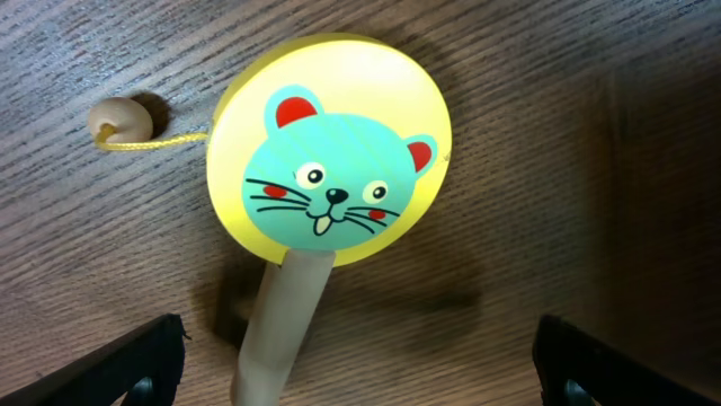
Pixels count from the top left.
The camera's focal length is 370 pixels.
The surface at x=222, y=140 lies at roughly 6 cm from the camera.
When the surface at x=445, y=377 and the surface at x=453, y=49 are compared by camera distance, the farther is the surface at x=445, y=377.
The surface at x=132, y=32 appears at a camera distance of 8 cm.
The distance from the camera to the surface at x=439, y=280 is 11 cm.
The surface at x=264, y=27 sits 8 cm from the camera.
